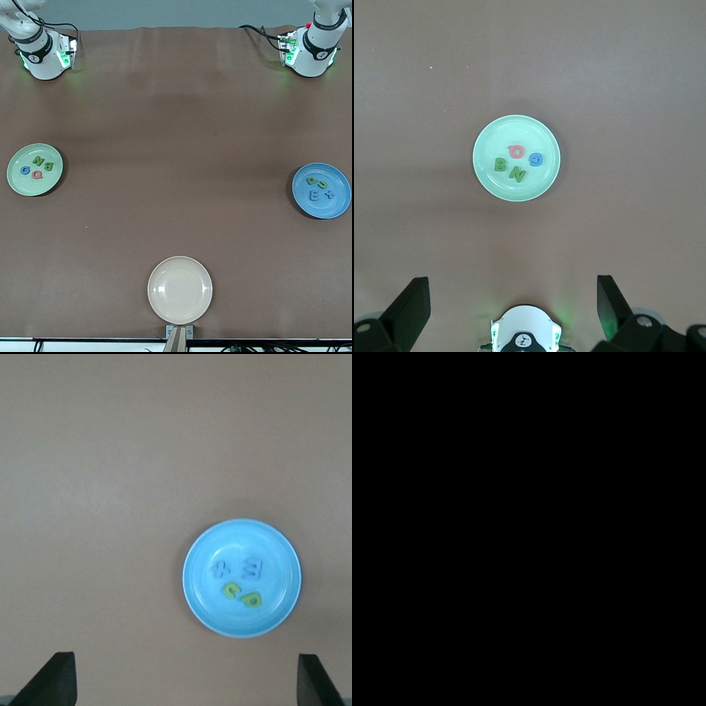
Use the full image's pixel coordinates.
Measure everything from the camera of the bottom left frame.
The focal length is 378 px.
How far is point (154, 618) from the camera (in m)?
0.661
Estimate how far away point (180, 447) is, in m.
0.658
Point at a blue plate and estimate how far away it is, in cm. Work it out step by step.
Location: (277, 556)
Edges: (241, 518), (241, 637)
Apparent span = 637 - 518 = 119 px
Physical span ≈ 20.1 cm
Distance = focal length * physical span / apparent span = 378 * 20.1 / 119 = 63.8 cm
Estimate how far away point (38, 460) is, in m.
0.656
